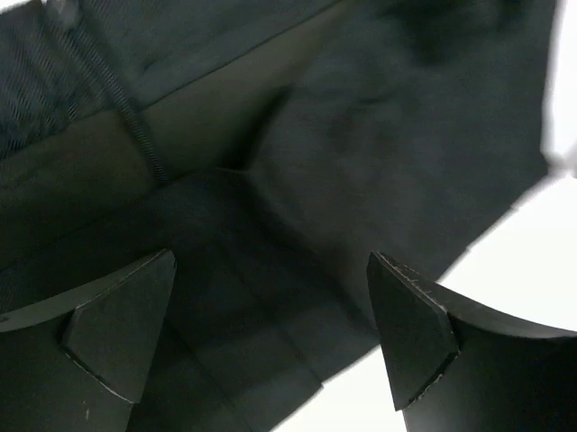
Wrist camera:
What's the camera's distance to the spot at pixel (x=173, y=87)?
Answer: 14.6 cm
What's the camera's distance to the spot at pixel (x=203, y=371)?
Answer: 16.7 cm
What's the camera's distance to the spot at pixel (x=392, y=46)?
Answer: 18.6 cm
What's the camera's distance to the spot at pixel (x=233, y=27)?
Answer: 14.9 cm
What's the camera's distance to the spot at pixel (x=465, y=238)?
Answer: 26.3 cm
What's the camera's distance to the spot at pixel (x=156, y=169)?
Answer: 15.3 cm
